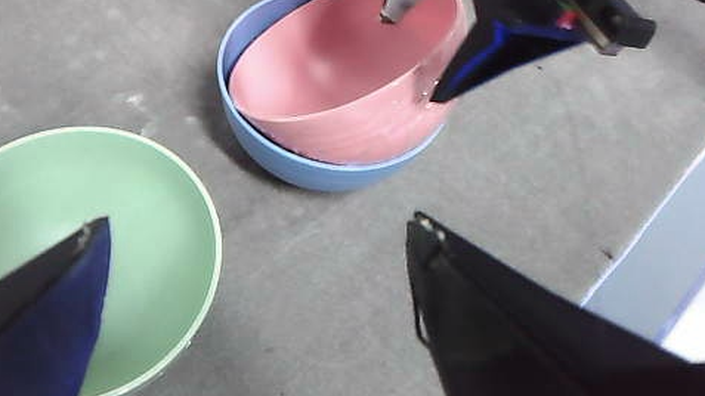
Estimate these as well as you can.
Going 30 centimeters along the direction the fingers point: short of the blue bowl at (314, 175) still?
=> no
How far is it from the fingertips to the green bowl at (37, 188) (centimeters)? No need to be exact.
=> 29 centimeters
gripper to the blue bowl at (314, 175): go left or go right?
=> right
